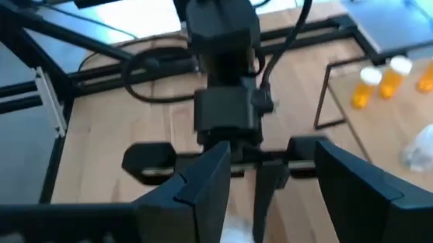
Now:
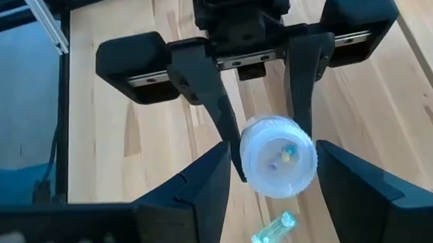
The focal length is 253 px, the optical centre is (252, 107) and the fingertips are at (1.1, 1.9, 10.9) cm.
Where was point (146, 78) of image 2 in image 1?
[154, 171]
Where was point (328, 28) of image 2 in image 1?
[288, 156]
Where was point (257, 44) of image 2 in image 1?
[237, 161]
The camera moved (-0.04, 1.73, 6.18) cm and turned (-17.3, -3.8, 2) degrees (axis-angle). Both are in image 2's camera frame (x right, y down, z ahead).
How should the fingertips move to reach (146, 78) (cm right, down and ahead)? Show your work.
Same point in image 1: (154, 171)
Lens distortion: small
With the camera's turn undone = (154, 171) rotated by (17.3, 3.8, -2) degrees = (176, 96)
Shift in x = 176 - 146 = 30 px
Pixels from centre = 176 - 252 = -76 px
Depth = (focal length * move right - pixels from centre * move ahead) / shift = (253 * (-0.04) - (-76) * 6.18) / 30 = (-10.12 - (-469.68)) / 30 = 459.56 / 30 = 15.3 cm
Right of the camera = (x - centre x) * depth / focal length = (146 - 252) * 15.3 / 253 = -6.4 cm
Down from the camera = (y - centre y) * depth / focal length = (78 - 107) * 15.3 / 253 = -1.8 cm
From the fingertips = (right, down, depth) - fingertips = (-6.4, -1.8, 15.3) - (1.1, 1.9, 10.9) = (-7.5, -3.7, 4.4) cm
Is that point where the fingertips would close? no
